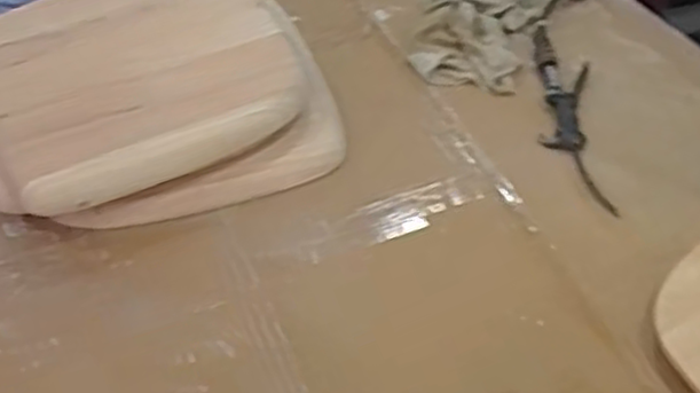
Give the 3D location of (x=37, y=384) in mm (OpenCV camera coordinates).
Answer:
(-338, 203, 816)

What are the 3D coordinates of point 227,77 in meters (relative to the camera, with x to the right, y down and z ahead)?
(-0.158, -0.153, 1.008)

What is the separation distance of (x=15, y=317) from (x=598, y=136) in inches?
28.88

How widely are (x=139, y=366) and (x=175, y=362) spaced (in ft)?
0.135

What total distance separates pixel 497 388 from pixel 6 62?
78.3cm

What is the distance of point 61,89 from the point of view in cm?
101.8

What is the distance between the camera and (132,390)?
80.5 centimetres

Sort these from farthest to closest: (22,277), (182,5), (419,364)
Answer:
(182,5)
(22,277)
(419,364)

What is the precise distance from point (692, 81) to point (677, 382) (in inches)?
19.36

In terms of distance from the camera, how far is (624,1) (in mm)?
1232

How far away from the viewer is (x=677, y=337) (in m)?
0.793

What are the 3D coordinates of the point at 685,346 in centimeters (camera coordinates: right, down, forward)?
(31.8, 14.4, 78.8)

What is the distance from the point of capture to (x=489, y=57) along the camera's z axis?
3.724 feet

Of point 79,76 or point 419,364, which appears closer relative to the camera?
point 419,364

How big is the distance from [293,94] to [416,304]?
1.063ft

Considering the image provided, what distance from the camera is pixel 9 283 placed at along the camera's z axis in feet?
2.934

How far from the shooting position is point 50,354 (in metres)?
0.836

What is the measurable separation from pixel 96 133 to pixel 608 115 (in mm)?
648

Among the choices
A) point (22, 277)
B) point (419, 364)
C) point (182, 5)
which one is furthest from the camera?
point (182, 5)

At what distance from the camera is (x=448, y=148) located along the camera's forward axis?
3.346ft

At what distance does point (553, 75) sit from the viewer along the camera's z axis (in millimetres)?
1078

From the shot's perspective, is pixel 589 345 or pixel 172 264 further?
pixel 172 264

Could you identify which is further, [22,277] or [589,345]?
[22,277]
